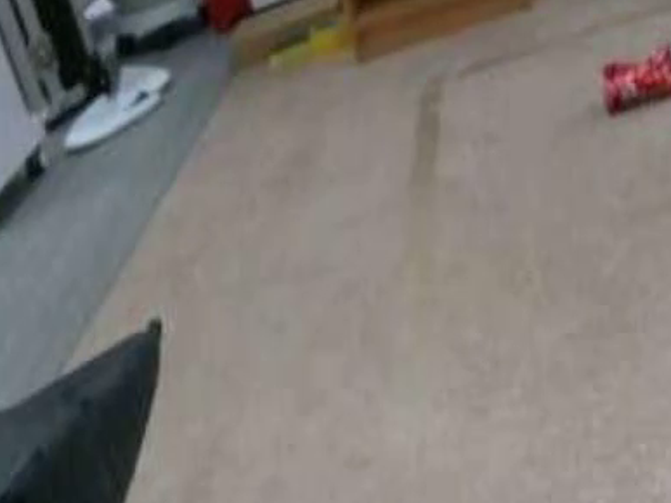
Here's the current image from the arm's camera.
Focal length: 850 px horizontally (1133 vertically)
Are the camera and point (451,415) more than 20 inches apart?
yes
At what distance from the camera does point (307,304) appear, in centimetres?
118.9 centimetres
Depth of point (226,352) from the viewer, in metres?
1.167 metres
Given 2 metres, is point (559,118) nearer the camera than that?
yes
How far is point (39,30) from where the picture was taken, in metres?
2.381 metres
